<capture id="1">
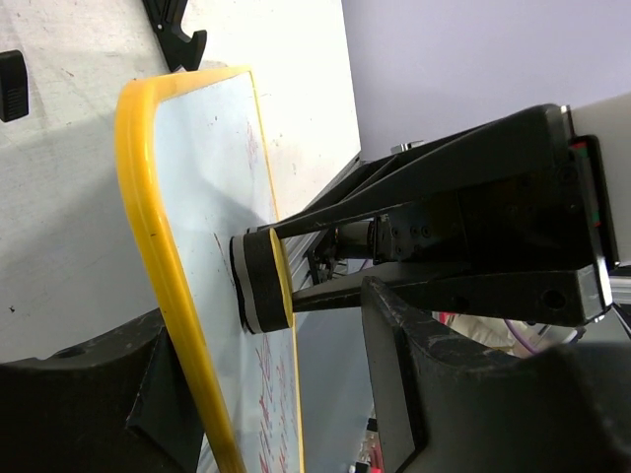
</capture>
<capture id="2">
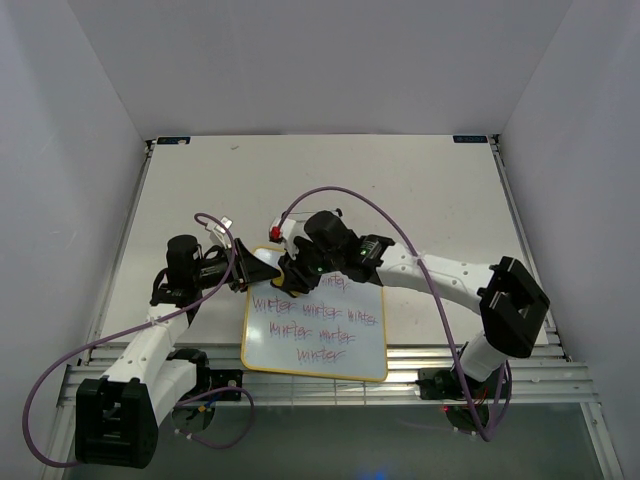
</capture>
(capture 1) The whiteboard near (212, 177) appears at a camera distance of thirteen centimetres.
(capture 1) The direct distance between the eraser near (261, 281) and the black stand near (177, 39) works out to twenty-three centimetres.
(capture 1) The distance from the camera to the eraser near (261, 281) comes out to fifteen centimetres.
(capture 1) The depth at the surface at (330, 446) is sixty-five centimetres.
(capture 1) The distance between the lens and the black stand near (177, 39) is twenty-eight centimetres.
